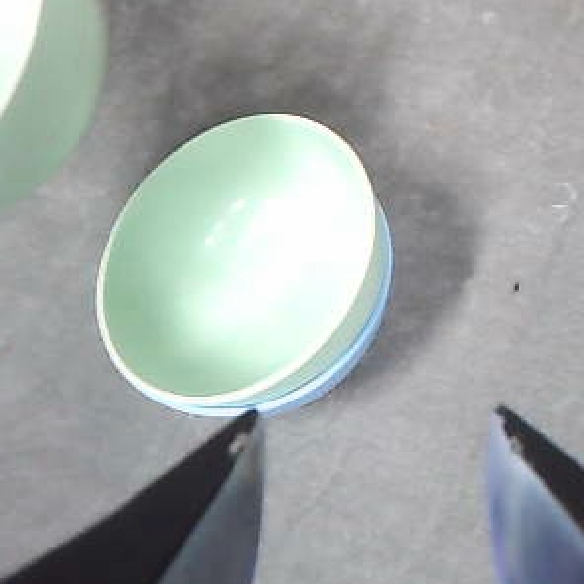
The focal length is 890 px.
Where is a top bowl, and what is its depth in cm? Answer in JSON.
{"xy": [237, 253], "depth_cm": 43.7}
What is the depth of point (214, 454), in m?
0.111
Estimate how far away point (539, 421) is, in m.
0.400
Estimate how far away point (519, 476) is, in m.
0.109
